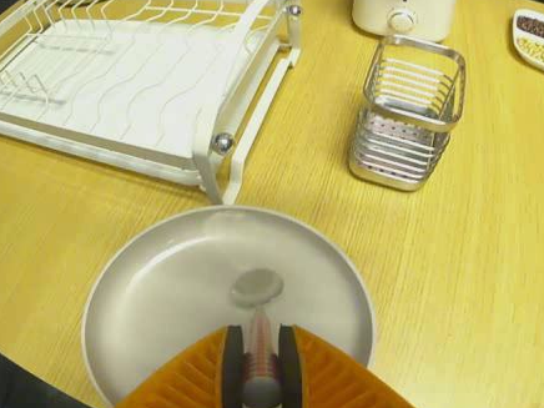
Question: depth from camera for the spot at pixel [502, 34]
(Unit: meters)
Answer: About 0.468 meters.

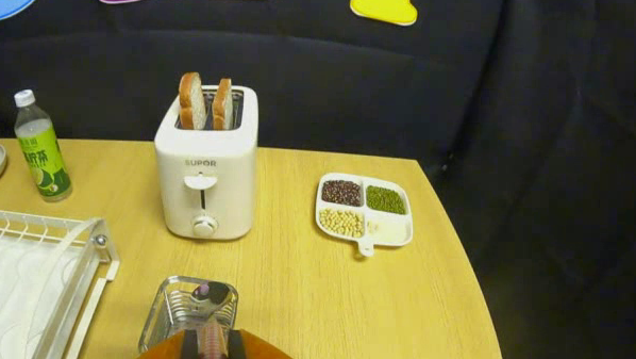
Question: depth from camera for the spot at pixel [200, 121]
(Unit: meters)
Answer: About 0.433 meters.

